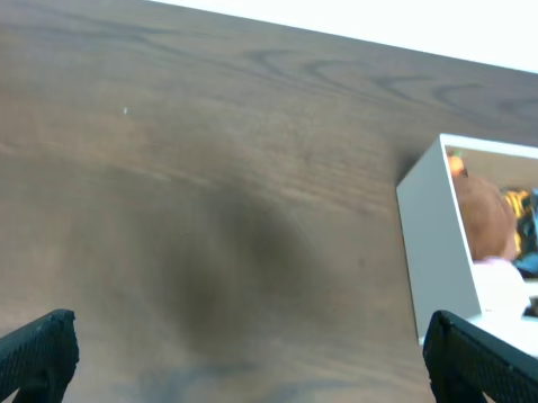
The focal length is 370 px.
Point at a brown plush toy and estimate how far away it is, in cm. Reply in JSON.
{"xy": [486, 211], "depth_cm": 33.4}
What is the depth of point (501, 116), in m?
0.55
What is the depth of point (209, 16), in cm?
60.1
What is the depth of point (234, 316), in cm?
35.6
